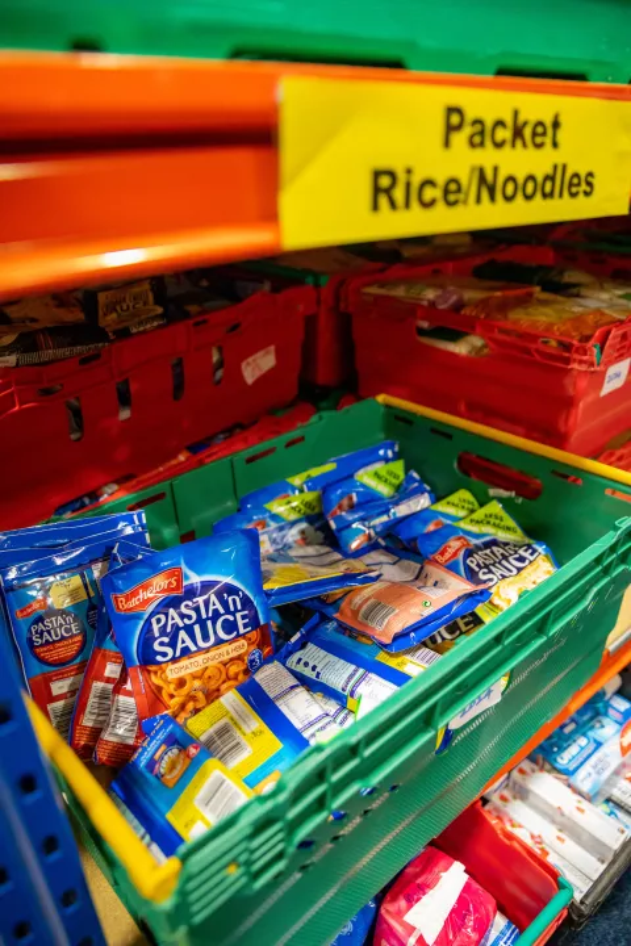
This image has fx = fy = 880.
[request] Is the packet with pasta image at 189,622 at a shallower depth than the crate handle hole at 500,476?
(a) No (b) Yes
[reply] (b) Yes
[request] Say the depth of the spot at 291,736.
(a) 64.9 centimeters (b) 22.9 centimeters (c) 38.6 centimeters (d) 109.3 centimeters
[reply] (a) 64.9 centimeters
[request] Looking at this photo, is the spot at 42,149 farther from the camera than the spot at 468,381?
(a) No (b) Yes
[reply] (a) No
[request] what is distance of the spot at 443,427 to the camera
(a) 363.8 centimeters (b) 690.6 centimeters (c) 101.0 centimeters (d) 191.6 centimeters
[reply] (c) 101.0 centimeters
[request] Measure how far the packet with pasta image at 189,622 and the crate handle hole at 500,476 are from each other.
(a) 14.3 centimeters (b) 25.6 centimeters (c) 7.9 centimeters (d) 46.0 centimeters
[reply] (d) 46.0 centimeters
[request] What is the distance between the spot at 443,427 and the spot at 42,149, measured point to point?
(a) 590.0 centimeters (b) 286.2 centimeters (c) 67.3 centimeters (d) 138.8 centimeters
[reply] (c) 67.3 centimeters
